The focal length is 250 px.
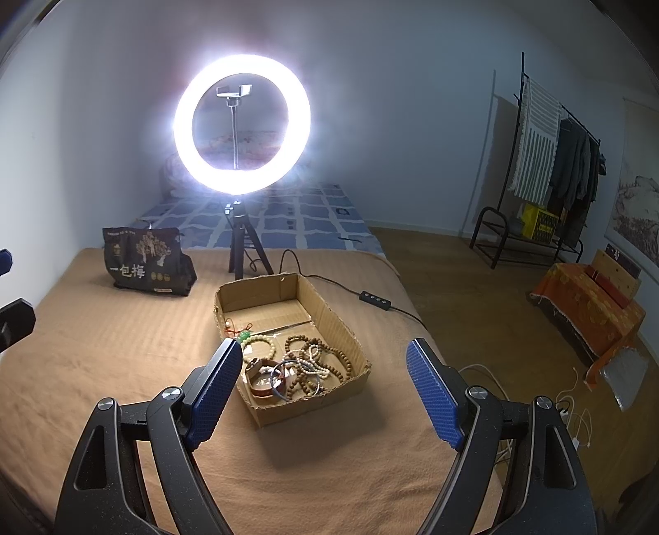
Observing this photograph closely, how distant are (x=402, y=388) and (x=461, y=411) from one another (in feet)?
1.080

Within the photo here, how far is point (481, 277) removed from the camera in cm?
139.3

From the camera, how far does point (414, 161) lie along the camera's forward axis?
1633 mm

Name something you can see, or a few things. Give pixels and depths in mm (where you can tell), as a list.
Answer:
- black snack bag (146, 264): 450 mm
- pale bead bracelet (260, 346)
- shallow cardboard box (338, 325): 392 mm
- small tripod (239, 248): 476 mm

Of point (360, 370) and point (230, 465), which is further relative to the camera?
point (360, 370)

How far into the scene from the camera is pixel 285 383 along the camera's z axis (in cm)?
32.9

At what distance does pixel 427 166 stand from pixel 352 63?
3.025ft

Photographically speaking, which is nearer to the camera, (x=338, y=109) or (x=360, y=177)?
(x=338, y=109)

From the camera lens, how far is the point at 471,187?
1.761 metres

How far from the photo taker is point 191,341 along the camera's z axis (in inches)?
15.09

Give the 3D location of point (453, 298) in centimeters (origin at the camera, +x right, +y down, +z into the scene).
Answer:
(66.0, 13.0, 117.8)

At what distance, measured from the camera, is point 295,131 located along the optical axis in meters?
0.362

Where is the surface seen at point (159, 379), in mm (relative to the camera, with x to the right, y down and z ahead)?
(-255, 163, 305)

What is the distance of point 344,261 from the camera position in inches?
27.07

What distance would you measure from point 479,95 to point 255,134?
171.7 centimetres

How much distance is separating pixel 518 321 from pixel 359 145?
1.462 metres

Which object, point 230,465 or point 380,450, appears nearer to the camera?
point 230,465

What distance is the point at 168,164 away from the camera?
3.236ft
